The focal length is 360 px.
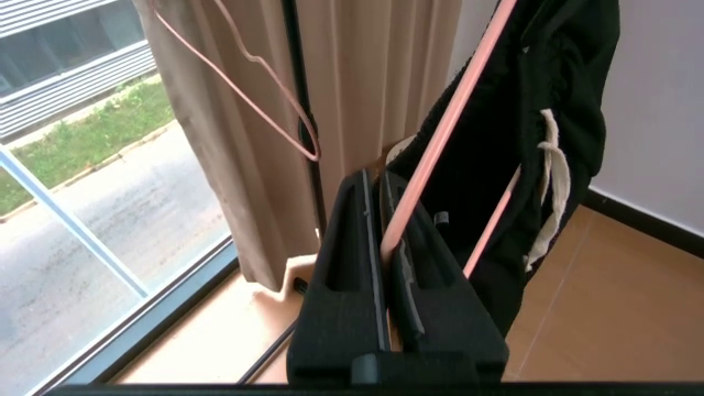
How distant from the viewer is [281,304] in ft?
4.537

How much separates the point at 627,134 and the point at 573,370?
90.1cm

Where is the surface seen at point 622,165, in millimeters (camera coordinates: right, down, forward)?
(1128, -135, 1442)

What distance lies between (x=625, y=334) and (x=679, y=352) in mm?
150

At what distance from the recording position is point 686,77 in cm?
114.9

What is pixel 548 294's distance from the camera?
4.355 ft

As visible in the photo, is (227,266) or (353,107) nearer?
(353,107)

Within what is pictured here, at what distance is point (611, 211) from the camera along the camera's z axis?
1.559m

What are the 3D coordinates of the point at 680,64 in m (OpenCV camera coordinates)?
(1.080, -0.433, 1.142)

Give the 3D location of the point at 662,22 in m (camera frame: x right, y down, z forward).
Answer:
(0.993, -0.551, 1.109)

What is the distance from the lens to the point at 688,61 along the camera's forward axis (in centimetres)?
112.5

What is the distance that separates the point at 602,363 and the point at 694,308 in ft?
1.460

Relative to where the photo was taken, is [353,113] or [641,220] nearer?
[353,113]

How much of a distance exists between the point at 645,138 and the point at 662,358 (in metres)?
0.773

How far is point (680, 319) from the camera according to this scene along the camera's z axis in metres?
1.233

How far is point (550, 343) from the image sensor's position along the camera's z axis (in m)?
1.201

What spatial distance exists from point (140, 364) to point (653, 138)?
2.029 m

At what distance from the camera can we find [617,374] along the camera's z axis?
1125mm

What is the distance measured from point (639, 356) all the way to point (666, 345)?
10.9 cm

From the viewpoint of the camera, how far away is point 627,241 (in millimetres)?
1464
